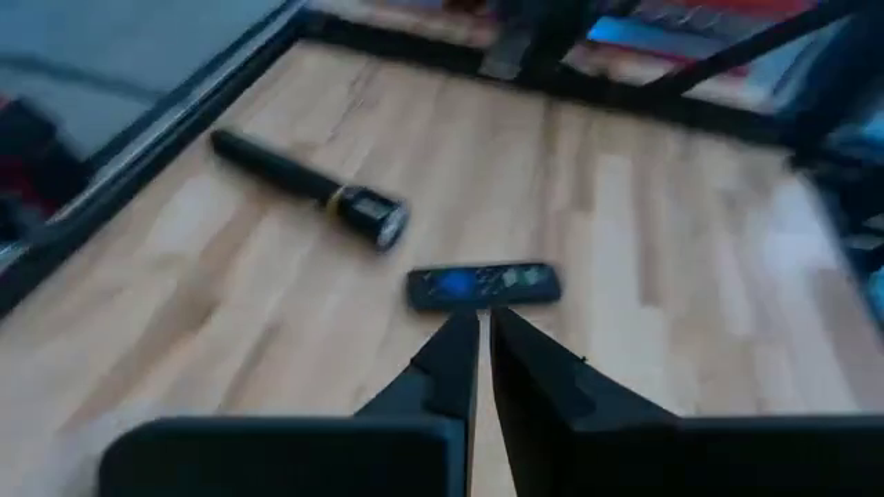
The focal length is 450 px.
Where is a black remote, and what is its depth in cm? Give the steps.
Pixel: (467, 287)
Edge pixels: (406, 290), (558, 282)
Size in pixels = sqrt((558 - 406)**2 + (290 - 282)**2) = 152 px
Real size ~ 13.5 cm
Depth = focal length * real size / size in pixels = 450 * 13.5 / 152 = 40.0 cm
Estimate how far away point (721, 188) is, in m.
0.56
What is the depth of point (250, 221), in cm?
43.7
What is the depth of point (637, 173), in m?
0.57
